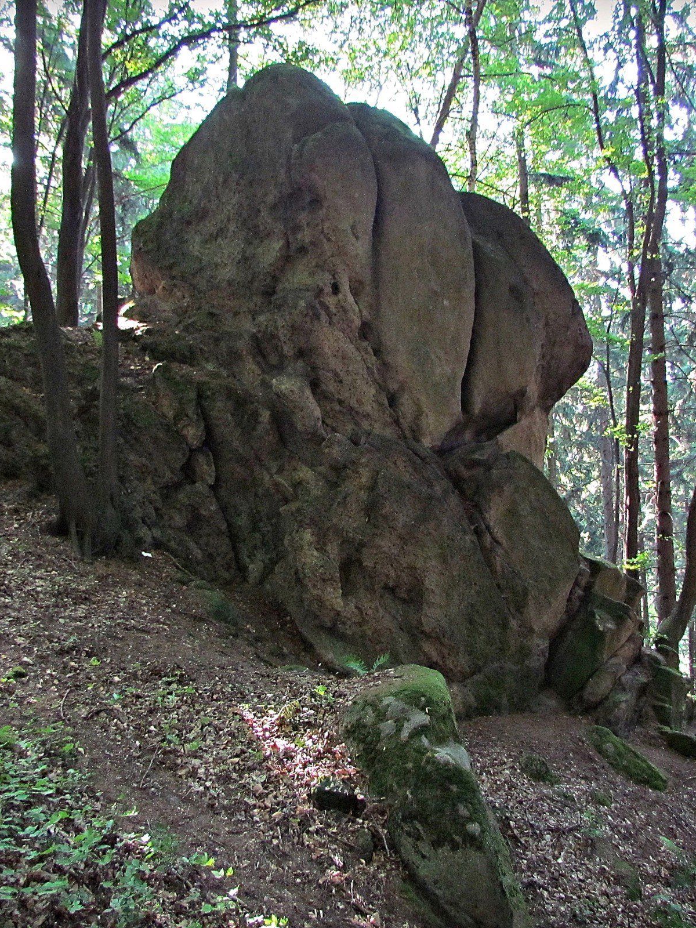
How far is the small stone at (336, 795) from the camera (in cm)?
471.1
